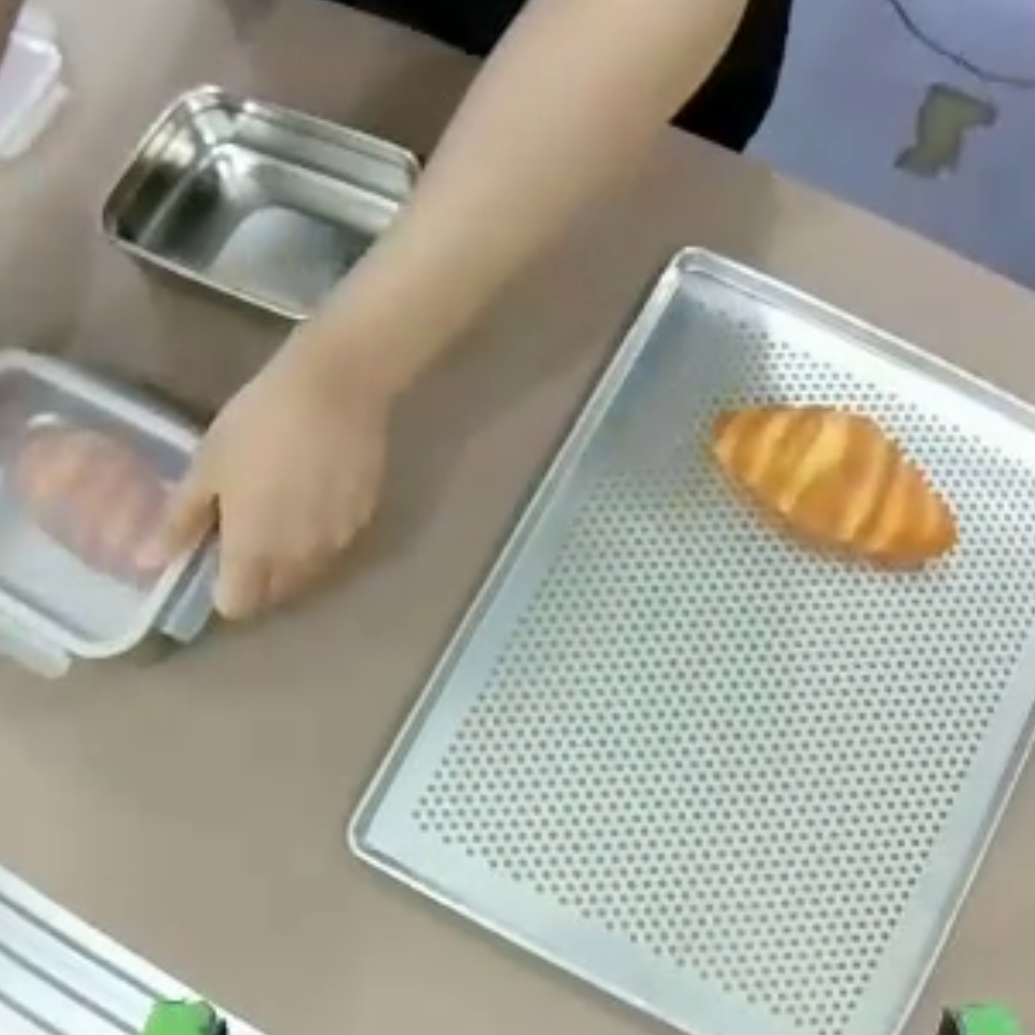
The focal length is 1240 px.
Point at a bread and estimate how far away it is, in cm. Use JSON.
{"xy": [824, 471], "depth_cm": 64.2}
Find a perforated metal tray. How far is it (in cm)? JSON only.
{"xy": [707, 759], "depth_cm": 66.0}
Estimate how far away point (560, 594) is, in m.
0.680
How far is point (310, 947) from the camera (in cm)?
64.5
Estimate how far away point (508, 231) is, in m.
0.569
